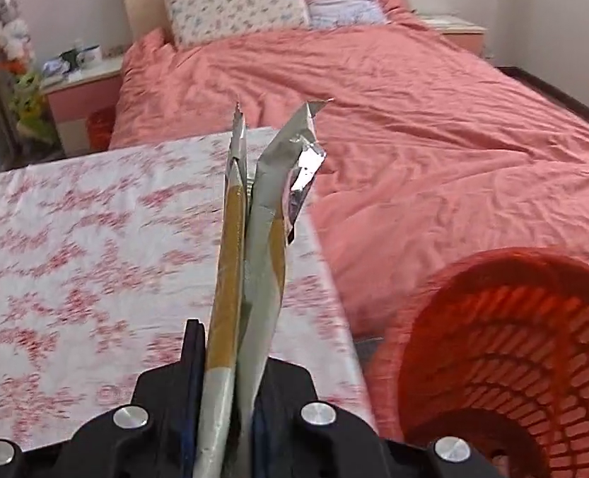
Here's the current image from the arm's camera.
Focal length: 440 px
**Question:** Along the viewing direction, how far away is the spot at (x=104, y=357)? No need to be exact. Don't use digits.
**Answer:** Twenty-seven centimetres

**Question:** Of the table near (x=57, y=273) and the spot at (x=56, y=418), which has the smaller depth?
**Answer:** The spot at (x=56, y=418)

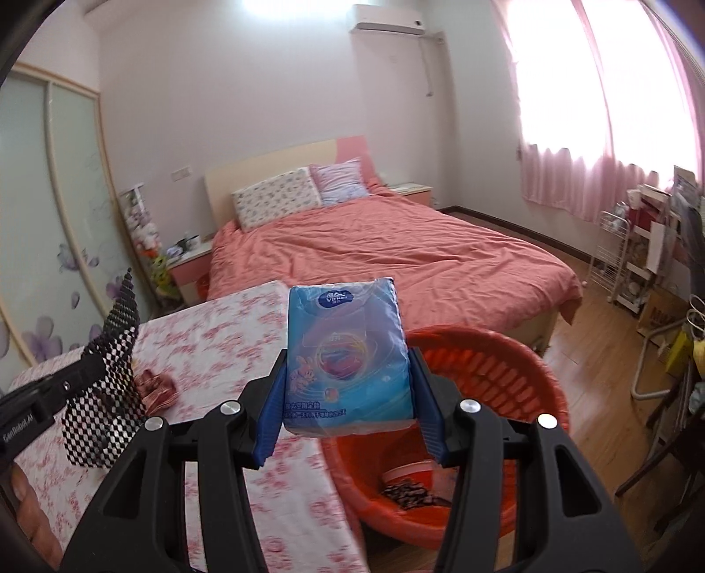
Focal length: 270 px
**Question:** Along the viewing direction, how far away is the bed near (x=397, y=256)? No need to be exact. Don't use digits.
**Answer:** One hundred seventeen centimetres

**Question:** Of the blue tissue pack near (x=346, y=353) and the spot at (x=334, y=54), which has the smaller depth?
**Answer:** The blue tissue pack near (x=346, y=353)

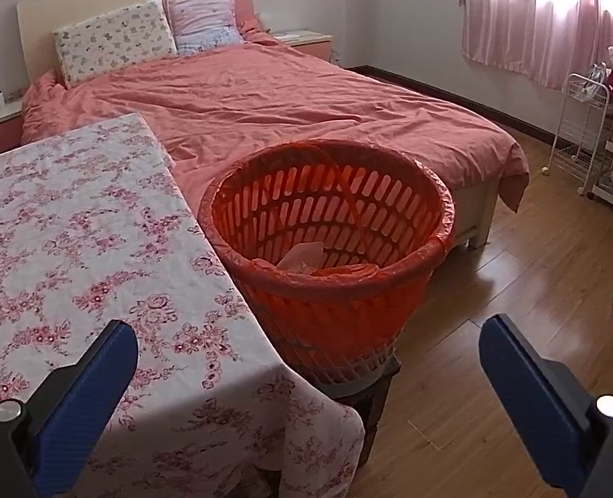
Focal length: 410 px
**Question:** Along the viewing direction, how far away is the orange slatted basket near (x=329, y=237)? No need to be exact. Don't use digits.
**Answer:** Sixty-two centimetres

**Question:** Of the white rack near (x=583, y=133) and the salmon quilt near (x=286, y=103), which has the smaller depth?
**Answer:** The salmon quilt

